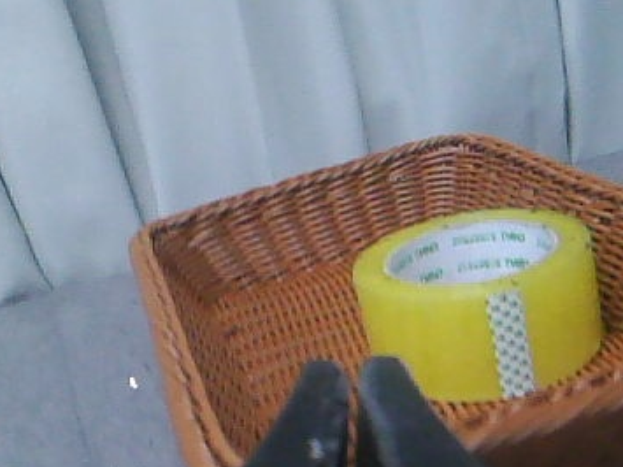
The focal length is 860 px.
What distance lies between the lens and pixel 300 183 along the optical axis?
563 mm

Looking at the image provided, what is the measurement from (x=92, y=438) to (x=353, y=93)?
339 mm

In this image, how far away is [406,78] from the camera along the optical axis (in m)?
0.674

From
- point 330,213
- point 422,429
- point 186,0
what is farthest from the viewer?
point 186,0

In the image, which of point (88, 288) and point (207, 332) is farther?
point (88, 288)

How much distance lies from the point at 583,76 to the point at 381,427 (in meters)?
0.637

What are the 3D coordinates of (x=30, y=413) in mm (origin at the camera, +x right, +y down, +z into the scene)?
(-152, 97, 480)

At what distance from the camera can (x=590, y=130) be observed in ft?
2.281

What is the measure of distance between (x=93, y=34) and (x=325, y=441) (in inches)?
22.94

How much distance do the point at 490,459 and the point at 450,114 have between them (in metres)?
0.437

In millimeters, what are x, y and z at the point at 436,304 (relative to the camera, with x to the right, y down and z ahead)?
(51, 29, 355)

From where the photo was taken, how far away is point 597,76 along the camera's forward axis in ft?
2.228

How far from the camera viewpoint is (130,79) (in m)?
0.626

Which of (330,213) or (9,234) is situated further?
(9,234)

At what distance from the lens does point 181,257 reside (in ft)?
1.752

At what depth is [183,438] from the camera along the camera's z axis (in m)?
0.284

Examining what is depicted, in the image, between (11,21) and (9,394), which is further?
(11,21)

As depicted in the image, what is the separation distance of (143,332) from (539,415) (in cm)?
33.8

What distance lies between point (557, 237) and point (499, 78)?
28.9cm

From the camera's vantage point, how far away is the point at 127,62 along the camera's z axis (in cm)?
62.2

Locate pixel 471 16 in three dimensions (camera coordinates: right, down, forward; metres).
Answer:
(0.118, -0.160, 0.632)

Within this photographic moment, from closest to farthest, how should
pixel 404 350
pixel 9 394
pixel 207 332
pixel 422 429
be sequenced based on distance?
pixel 422 429, pixel 404 350, pixel 207 332, pixel 9 394

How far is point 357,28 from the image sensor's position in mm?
664
